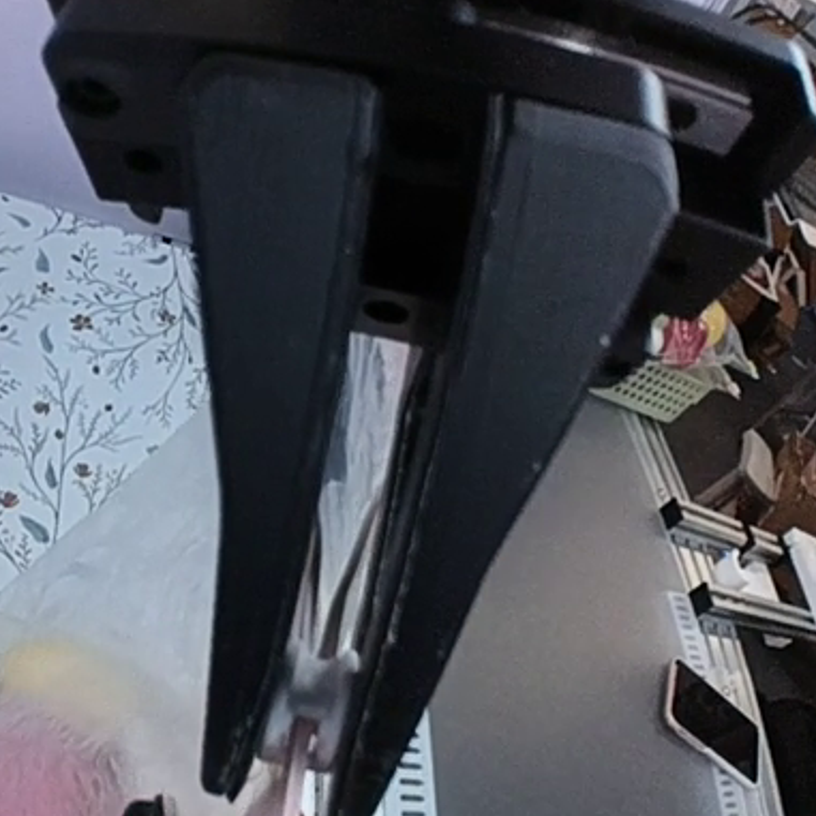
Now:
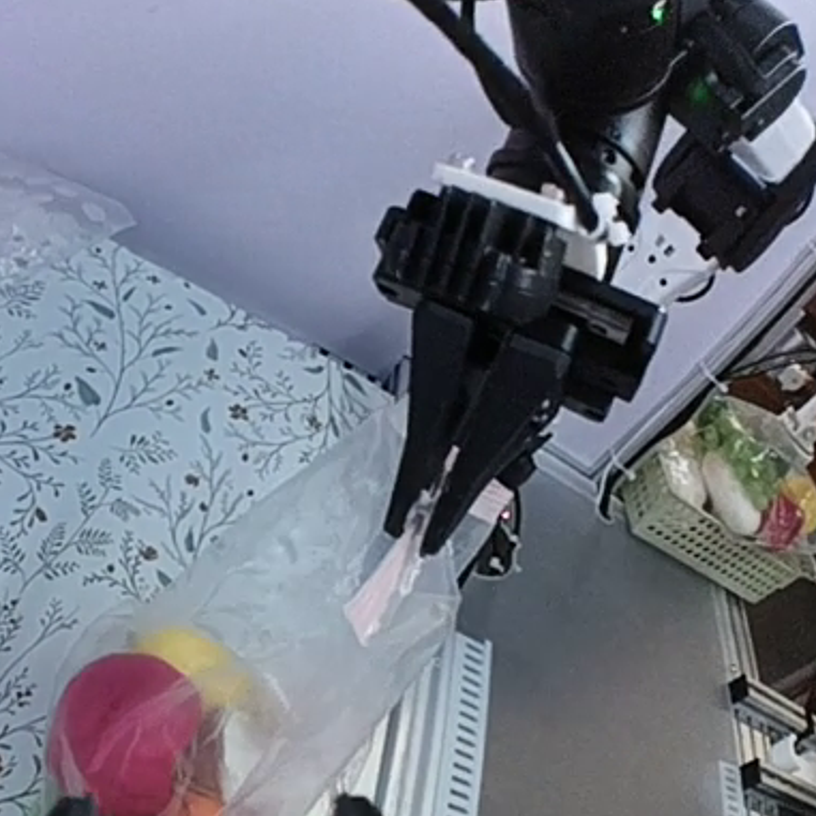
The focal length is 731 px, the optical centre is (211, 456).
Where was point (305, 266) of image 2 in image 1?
hidden
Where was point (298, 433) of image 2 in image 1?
[151, 331]
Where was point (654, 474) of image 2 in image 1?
hidden
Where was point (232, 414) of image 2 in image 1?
[74, 326]
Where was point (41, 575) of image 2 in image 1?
out of view
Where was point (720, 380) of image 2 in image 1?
hidden
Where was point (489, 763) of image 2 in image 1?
hidden
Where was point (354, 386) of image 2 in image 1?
hidden
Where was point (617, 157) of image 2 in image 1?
out of view
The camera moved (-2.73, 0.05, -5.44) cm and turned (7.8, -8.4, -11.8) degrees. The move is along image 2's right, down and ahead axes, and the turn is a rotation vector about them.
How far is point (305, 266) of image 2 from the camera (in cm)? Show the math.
Same point in image 1: hidden, so can't triangulate
Estimated depth ≈ 74.9 cm
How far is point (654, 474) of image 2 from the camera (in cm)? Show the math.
Same point in image 1: hidden, so can't triangulate
Estimated depth ≈ 74.7 cm
